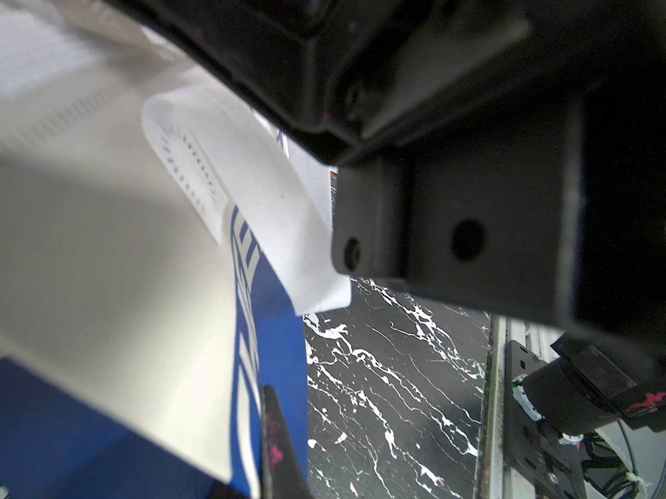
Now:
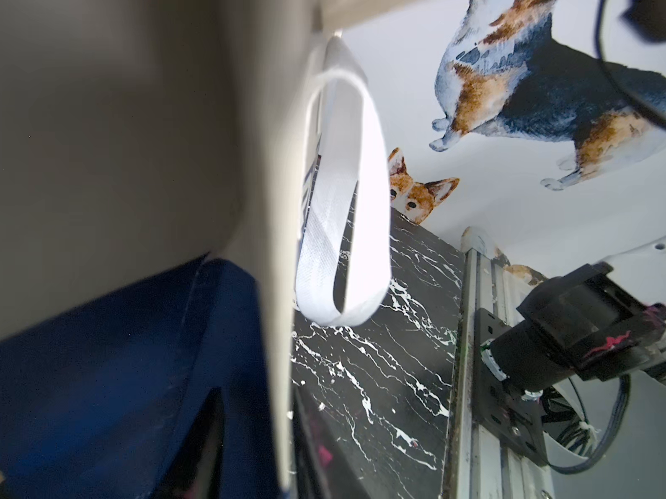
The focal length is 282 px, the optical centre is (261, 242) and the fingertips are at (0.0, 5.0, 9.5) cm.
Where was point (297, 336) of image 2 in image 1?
[318, 361]
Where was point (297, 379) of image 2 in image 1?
[318, 405]
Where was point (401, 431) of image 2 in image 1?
[426, 468]
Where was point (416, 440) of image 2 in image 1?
[443, 479]
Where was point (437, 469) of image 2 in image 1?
out of view
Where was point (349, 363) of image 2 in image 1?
[371, 392]
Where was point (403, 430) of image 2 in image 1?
[429, 468]
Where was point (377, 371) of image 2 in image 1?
[401, 402]
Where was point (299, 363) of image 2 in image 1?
[320, 390]
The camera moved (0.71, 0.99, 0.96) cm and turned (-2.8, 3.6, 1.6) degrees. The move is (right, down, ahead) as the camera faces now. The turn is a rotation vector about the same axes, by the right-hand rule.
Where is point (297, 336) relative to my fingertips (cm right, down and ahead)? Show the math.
Match in image 1: (318, 361)
Lens distortion: small
Corrected for the turn = (318, 361) rotated by (2.8, -3.6, -1.6) degrees = (302, 343)
Disparity in y = 343 - 336 = 7 px, too small to triangulate
Depth ≈ 30.0 cm
Right of the camera ≈ 3.9 cm
Down from the camera ≈ 9.4 cm
From the fingertips = (right, down, depth) - fingertips = (3.9, 9.4, 30.0) - (0.0, 5.0, 9.5) = (3.9, 4.4, 20.5) cm
Between the fingers? no
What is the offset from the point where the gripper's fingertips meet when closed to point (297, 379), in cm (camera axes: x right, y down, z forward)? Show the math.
Match in image 1: (318, 405)
Lens distortion: small
Corrected for the turn = (318, 405) rotated by (2.8, -3.6, -1.6) degrees = (303, 384)
Disparity in x = 303 - 297 = 6 px, too small to triangulate
Depth ≈ 26.7 cm
Right of the camera ≈ 3.4 cm
Down from the camera ≈ 12.2 cm
From the fingertips = (right, down, depth) - fingertips = (3.4, 12.2, 26.7) - (0.0, 5.0, 9.5) = (3.4, 7.2, 17.2) cm
Between the fingers? no
